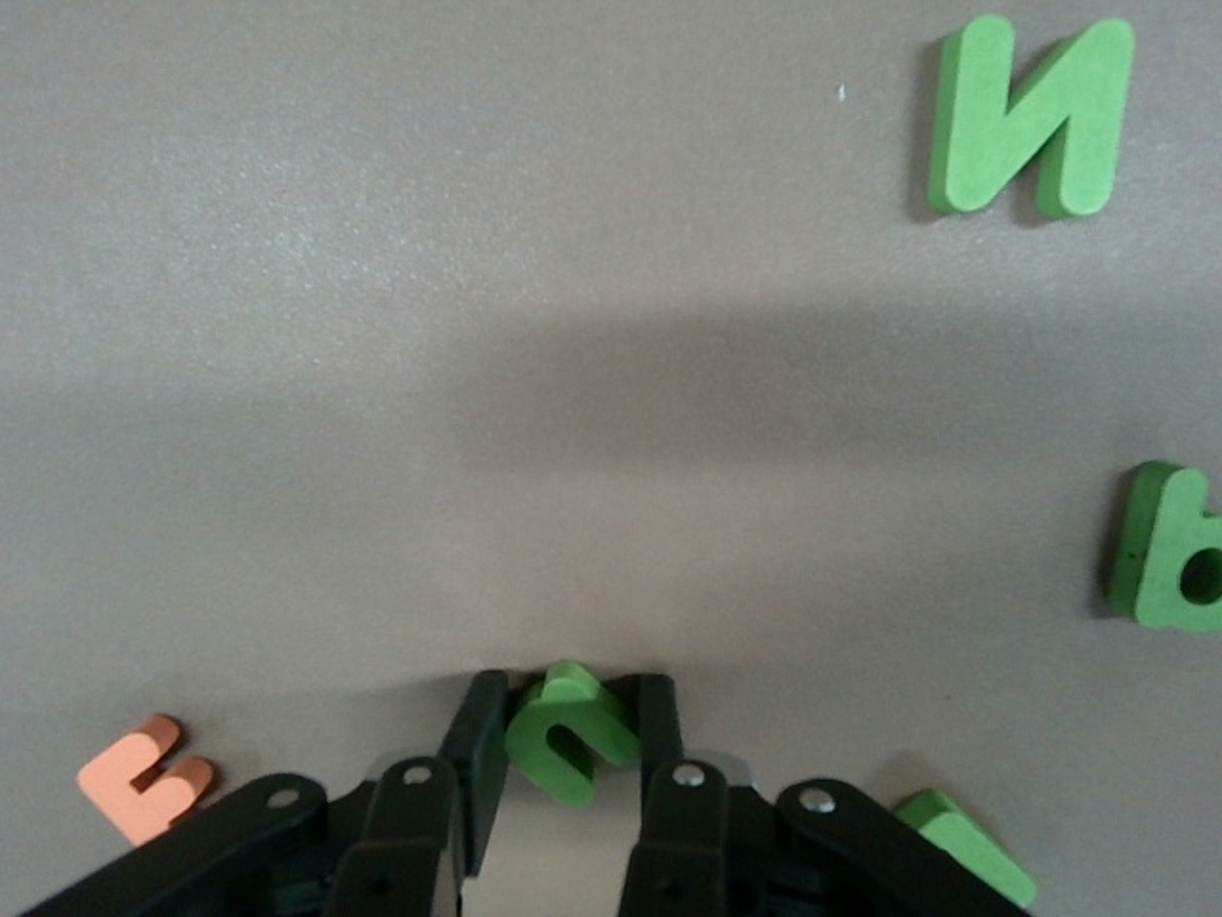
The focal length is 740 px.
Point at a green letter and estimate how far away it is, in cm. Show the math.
Location: (569, 730)
Edges: (526, 776), (614, 697)
Apparent size = sqrt((614 - 526)^2 + (776 - 697)^2) = 118 px
True size ≈ 2.5 cm
Depth = focal length * true size / apparent size = 740 * 2.5 / 118 = 15.7 cm
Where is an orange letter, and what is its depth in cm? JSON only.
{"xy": [146, 780], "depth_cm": 15.7}
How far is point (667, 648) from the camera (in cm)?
15.5
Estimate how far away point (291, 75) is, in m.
0.133
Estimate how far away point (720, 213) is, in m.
0.138
